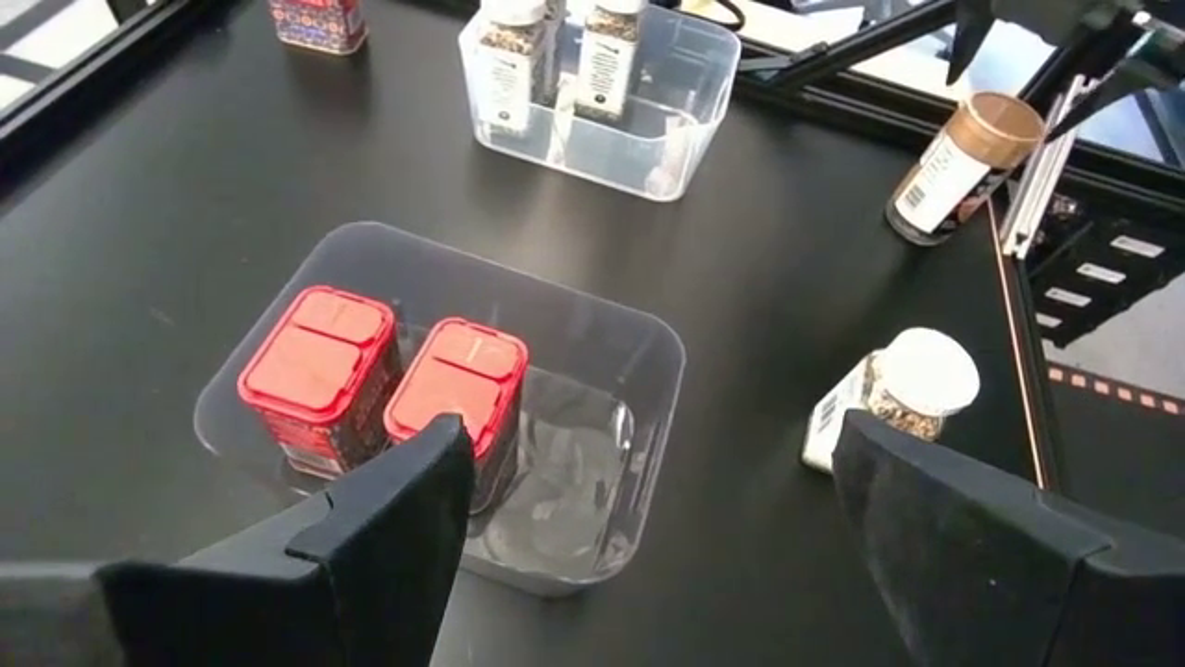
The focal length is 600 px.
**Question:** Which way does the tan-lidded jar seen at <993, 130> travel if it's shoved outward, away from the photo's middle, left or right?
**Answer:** Right

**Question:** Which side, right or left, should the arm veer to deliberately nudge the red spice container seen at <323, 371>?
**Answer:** Left

